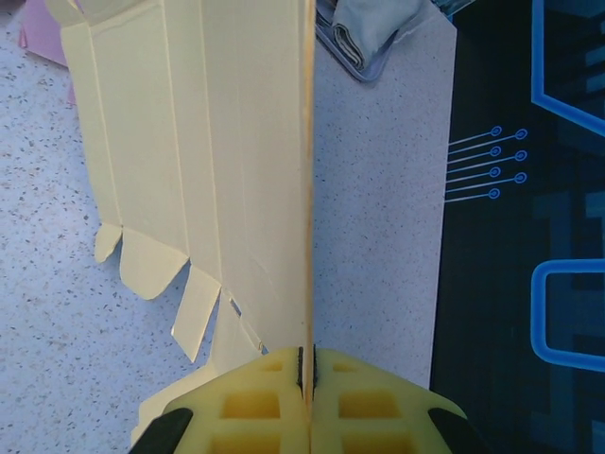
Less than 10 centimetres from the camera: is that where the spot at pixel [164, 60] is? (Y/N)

N.

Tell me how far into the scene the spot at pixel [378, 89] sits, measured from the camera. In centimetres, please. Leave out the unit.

56.7

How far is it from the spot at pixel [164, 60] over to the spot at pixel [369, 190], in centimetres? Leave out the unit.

39.9

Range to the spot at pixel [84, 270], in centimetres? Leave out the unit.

31.0

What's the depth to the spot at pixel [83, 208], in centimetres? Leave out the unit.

31.4

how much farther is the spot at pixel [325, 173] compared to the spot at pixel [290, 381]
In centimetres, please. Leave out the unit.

41.4

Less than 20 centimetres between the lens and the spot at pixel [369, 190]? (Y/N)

N.

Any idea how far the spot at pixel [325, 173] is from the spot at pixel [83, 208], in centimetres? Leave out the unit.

28.2

